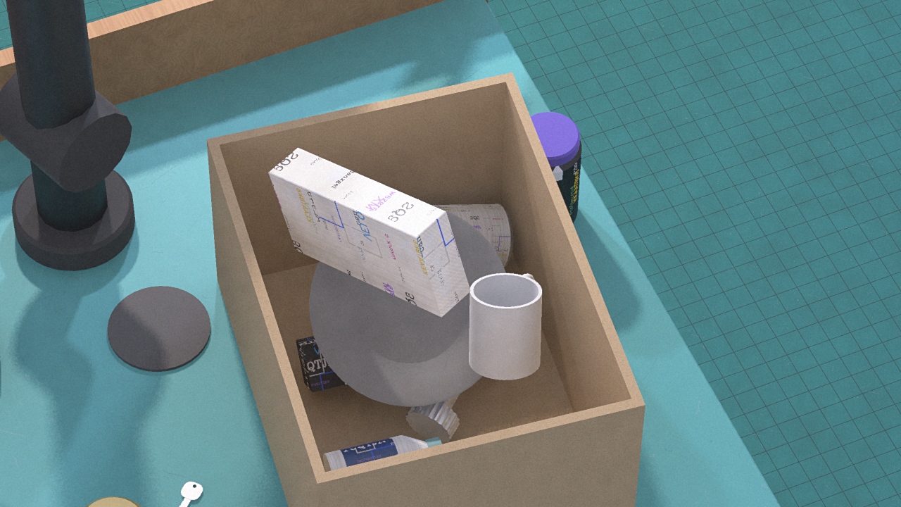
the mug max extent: 0.10 m
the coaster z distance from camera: 3.22 m
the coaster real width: 0.10 m
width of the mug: 0.07 m
